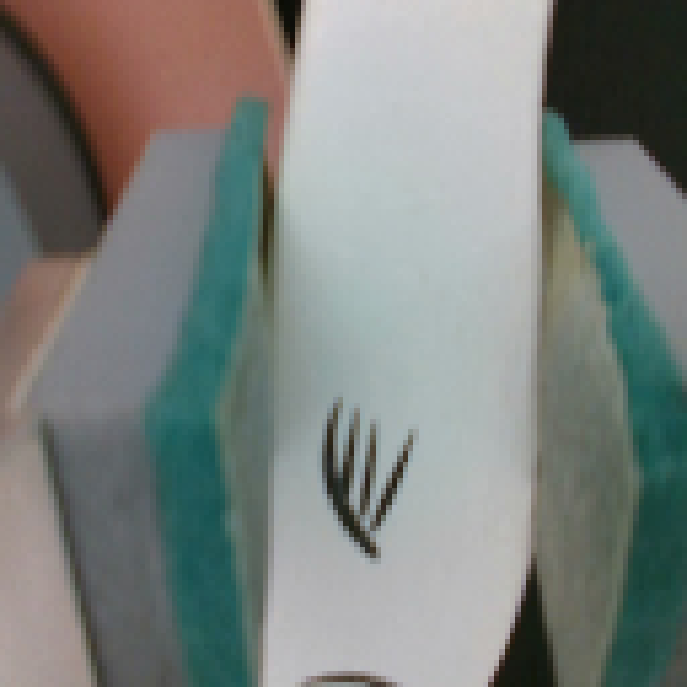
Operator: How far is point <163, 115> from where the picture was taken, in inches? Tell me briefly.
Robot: Point <163, 115> is at a depth of 7.2 in.
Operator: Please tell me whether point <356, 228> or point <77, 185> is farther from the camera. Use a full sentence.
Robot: Depth comparison of point <356, 228> and point <77, 185>: the farther is point <77, 185>.
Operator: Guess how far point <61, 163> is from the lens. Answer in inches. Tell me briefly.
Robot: The camera's distance to point <61, 163> comes out to 6.8 in.
